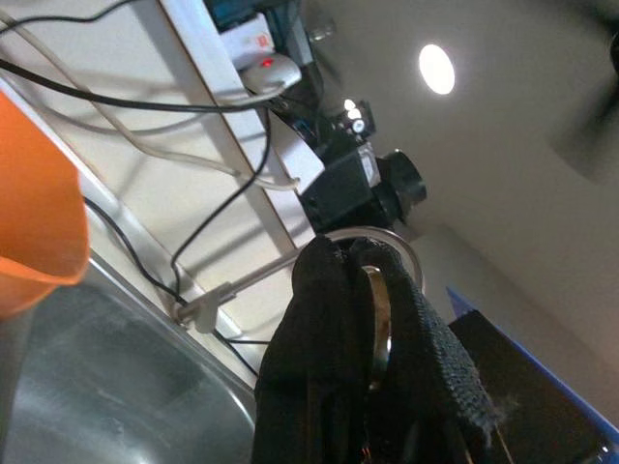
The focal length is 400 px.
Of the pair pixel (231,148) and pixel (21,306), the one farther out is pixel (231,148).
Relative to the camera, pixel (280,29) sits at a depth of 0.466 metres.
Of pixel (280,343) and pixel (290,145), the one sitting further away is pixel (290,145).
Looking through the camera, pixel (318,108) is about 0.544 metres away.
